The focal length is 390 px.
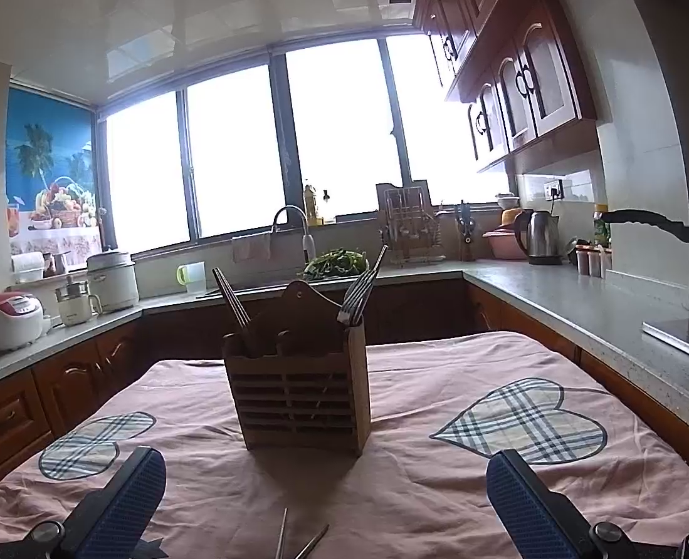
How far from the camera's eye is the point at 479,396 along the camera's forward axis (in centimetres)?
47.9

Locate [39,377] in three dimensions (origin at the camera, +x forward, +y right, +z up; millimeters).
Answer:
(945, -997, -282)

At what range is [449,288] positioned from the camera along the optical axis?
1.480m

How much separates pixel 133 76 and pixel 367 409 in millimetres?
2634

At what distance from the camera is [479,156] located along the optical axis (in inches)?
74.41

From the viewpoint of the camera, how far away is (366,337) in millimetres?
1548

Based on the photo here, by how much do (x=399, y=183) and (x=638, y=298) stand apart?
166.1 cm

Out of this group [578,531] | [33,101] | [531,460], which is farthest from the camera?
[33,101]

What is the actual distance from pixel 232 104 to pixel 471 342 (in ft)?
7.248

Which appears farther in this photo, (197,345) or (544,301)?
(197,345)

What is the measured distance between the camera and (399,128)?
2.168 m

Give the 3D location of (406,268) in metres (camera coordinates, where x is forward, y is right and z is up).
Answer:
(1.693, 0.273, 0.053)

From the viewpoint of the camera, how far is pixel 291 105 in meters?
2.207

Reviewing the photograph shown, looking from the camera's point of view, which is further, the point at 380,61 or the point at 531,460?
the point at 380,61

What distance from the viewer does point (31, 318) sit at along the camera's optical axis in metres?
1.086

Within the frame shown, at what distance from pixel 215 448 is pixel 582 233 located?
1.521m

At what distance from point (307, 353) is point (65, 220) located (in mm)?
2297

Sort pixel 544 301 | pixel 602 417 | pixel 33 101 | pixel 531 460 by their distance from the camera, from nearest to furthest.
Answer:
1. pixel 531 460
2. pixel 602 417
3. pixel 544 301
4. pixel 33 101

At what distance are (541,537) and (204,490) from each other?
0.356 metres

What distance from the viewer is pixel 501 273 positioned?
130.0 centimetres

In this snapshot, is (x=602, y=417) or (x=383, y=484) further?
(x=602, y=417)

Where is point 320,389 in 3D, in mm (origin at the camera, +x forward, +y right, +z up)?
(383, -25, -112)

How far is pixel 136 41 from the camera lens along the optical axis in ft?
5.362
